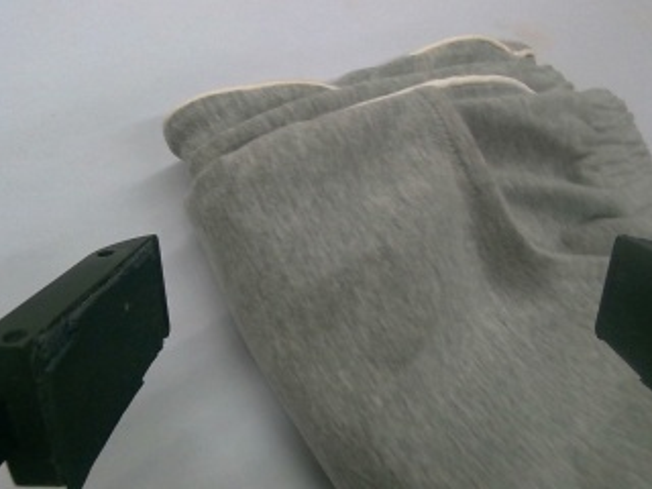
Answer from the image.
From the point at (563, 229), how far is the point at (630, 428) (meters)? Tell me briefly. About 0.066 metres apart.
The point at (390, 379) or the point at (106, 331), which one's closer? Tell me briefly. The point at (106, 331) is the nearer one.
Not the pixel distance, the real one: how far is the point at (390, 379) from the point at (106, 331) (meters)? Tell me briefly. ~0.069 metres
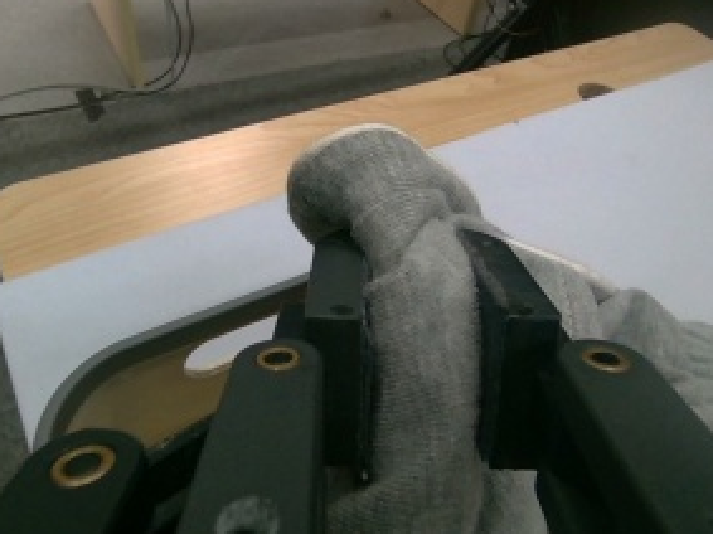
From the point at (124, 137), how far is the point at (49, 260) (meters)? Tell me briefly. About 1.223 metres apart.
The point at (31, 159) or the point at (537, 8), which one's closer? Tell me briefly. The point at (31, 159) is the nearer one.
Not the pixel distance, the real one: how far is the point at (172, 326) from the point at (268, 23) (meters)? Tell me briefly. ~1.903 metres
